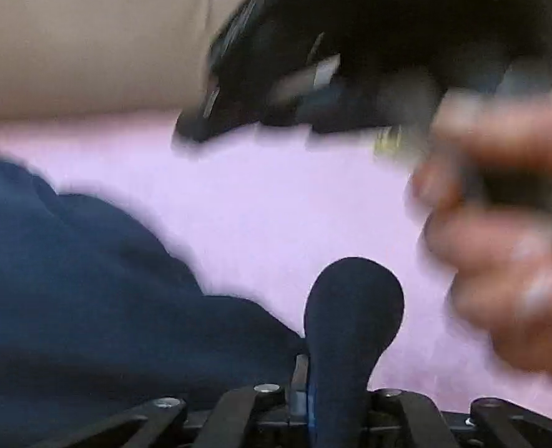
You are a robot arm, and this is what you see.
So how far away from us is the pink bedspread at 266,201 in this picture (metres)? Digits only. 0.479
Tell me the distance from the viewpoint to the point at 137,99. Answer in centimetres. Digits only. 66.4
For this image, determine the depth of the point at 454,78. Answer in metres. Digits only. 0.134
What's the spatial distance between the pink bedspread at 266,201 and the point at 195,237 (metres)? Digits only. 0.119
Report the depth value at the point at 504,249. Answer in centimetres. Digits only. 11.1
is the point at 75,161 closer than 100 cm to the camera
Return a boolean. true
